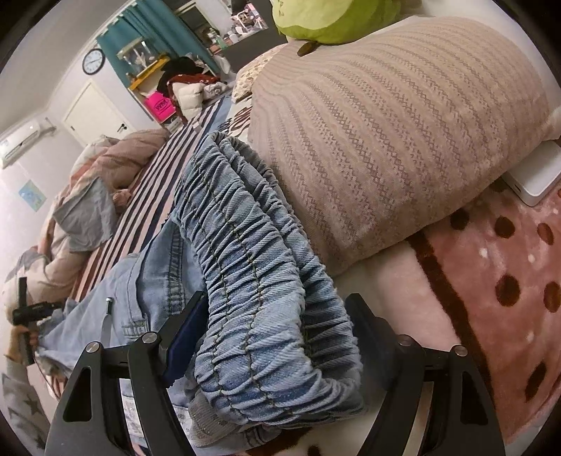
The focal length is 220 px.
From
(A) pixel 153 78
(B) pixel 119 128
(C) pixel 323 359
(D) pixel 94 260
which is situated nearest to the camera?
(C) pixel 323 359

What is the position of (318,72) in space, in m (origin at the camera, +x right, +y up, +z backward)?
(0.034, 0.130, -0.130)

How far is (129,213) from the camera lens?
1.849 ft

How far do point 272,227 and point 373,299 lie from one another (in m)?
0.071

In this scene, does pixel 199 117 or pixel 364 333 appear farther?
pixel 199 117

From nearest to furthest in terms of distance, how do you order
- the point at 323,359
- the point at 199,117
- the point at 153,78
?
the point at 323,359 < the point at 199,117 < the point at 153,78

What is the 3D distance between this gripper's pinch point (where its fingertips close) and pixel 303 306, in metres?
0.063

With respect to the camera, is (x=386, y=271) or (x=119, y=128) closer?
(x=386, y=271)

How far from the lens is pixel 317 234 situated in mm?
110

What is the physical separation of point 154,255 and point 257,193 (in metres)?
0.094

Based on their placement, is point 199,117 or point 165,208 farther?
point 199,117

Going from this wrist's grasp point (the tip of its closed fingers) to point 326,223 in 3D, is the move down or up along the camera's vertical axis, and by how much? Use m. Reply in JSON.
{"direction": "up", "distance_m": 0.044}

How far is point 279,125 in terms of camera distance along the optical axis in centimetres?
13.4

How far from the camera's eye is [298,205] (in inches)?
4.35

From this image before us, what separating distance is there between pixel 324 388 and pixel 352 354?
21 millimetres

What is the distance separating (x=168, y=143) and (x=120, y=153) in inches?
10.40

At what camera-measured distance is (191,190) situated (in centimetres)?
10.5

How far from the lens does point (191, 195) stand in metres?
0.104

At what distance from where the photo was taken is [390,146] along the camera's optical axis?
0.086 m

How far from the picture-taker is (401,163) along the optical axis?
85mm

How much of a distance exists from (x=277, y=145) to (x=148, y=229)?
0.360 m

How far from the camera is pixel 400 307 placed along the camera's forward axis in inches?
3.80

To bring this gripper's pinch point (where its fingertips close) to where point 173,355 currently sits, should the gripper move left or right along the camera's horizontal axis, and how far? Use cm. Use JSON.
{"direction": "left", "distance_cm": 3.9}

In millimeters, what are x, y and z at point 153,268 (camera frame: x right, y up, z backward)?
(-87, -22, -134)

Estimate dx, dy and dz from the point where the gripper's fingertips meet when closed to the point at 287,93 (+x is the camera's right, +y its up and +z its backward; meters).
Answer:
(0.009, 0.159, -0.024)

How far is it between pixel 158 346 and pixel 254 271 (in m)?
0.048

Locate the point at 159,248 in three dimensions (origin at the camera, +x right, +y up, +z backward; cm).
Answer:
(-8.3, -0.7, -13.8)
